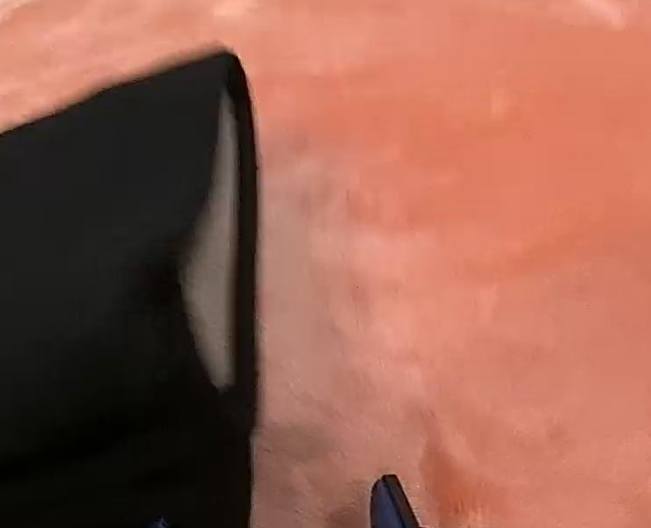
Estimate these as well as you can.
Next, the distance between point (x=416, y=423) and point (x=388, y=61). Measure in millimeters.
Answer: From point (x=416, y=423) to point (x=388, y=61) it is 202 millimetres.
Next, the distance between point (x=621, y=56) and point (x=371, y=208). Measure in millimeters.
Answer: From point (x=621, y=56) to point (x=371, y=208) it is 203 millimetres.
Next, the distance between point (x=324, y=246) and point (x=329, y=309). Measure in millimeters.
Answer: From point (x=324, y=246) to point (x=329, y=309) it is 29 millimetres.
